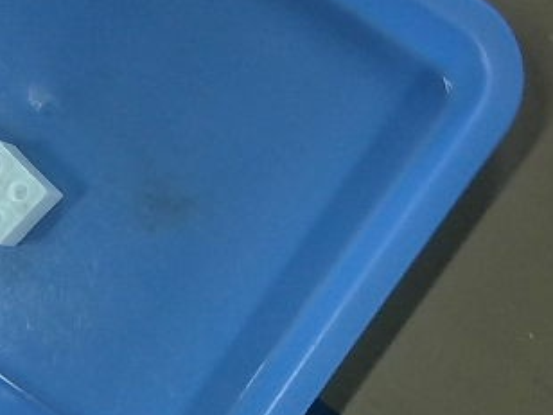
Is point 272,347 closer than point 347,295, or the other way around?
point 347,295

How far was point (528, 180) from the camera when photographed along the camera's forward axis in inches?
13.84

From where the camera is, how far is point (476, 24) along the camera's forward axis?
1.064 ft

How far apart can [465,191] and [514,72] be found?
0.181 feet

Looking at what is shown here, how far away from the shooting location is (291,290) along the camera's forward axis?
1.172 ft

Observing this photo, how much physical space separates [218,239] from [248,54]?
0.080 m

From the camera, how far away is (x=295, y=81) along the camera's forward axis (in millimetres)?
362

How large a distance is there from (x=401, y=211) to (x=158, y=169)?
0.108 meters

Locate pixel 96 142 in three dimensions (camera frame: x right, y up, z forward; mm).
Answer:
(-79, 28, 370)

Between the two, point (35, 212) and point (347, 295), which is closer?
point (347, 295)

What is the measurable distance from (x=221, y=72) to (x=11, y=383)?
0.544 feet

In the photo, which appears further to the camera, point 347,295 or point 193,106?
point 193,106

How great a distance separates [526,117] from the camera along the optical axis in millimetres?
353

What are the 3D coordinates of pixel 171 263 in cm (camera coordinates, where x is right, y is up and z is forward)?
(-4.6, -2.4, 36.3)

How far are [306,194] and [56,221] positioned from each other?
0.111 meters

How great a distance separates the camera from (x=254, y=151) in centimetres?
36.2

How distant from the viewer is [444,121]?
349 mm

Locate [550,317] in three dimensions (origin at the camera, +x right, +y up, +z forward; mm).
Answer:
(114, -46, 347)

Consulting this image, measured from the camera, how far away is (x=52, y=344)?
366 millimetres

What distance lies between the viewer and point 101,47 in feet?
1.220

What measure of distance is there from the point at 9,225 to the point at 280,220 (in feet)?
0.377
